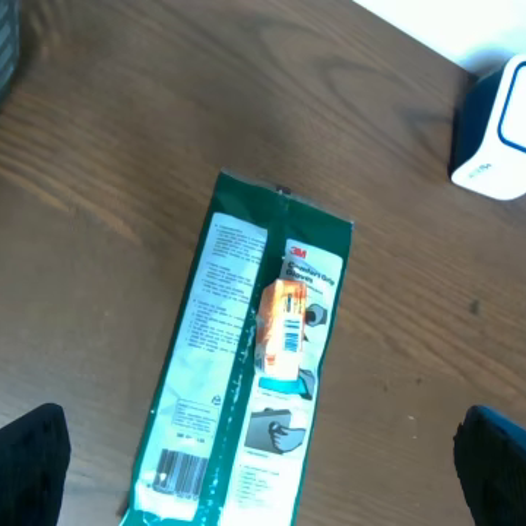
<question>To steer the gripper away from the packet at (218,474), which vertical direction in the image is correct?
1. up 2. down</question>
<answer>1</answer>
<question>In which horizontal direction in the image should the gripper be moved to increase its clearance from the packet at (218,474)?
1. left 2. right</question>
<answer>2</answer>
